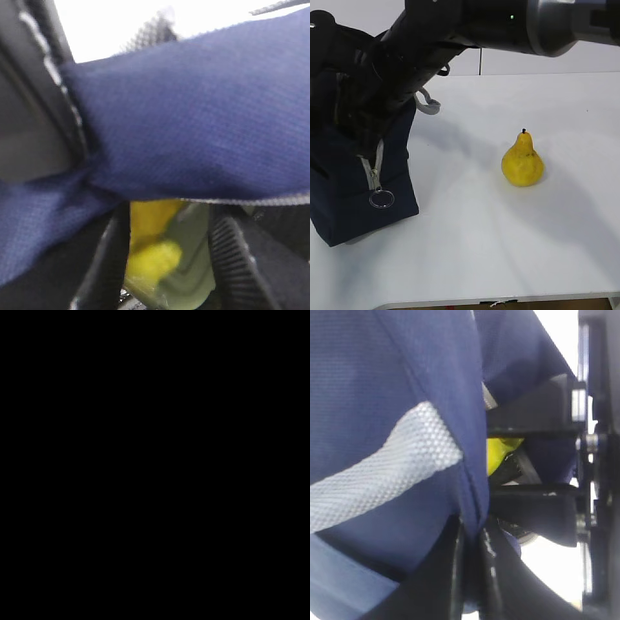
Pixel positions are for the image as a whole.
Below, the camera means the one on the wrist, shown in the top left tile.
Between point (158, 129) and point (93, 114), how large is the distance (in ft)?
0.051

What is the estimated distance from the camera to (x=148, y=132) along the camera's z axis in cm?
7.5

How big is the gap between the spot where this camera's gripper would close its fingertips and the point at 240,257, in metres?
0.046

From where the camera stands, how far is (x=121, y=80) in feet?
0.239

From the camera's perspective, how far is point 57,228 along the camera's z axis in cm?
8.4

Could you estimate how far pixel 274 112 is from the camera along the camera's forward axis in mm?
70

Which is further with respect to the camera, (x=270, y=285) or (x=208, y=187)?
(x=208, y=187)

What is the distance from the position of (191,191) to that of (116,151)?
2.4 centimetres

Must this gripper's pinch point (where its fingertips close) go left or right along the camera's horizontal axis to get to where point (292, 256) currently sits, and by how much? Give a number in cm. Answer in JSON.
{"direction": "right", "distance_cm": 2.7}

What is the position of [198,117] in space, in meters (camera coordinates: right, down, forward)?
(0.010, -0.009, 0.072)

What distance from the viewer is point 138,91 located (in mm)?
73

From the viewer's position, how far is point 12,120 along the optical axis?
65mm

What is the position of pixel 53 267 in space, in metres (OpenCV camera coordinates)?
(-0.022, 0.025, 0.073)

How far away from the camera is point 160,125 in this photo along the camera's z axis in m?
0.074

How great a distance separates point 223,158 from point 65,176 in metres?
0.040

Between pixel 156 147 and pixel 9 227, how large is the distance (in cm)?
4.1

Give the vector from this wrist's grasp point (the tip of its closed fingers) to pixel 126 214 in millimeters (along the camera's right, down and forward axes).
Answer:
(-15, 0, -11)

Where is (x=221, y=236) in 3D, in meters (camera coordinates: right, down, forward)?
(0.021, 0.026, 0.101)

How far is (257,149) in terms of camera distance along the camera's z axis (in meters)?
0.074

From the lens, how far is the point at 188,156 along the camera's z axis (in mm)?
77
